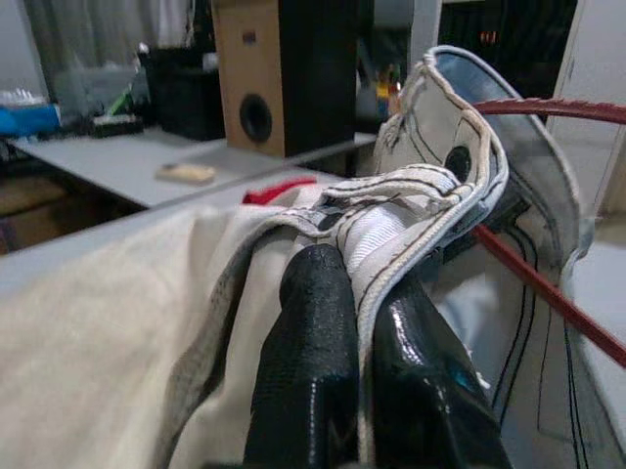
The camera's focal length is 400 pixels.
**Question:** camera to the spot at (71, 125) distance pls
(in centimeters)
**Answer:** The spot at (71, 125) sits about 106.2 cm away.

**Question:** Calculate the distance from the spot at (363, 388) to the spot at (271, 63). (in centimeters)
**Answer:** They're about 84.4 cm apart.

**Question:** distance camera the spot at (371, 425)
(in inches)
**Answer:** I'd estimate 2.4 in.

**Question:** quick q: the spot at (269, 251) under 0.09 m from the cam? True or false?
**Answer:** False

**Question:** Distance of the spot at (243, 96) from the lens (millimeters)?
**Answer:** It's roughly 882 mm from the lens.

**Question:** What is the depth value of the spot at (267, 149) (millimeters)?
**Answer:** About 886 mm.

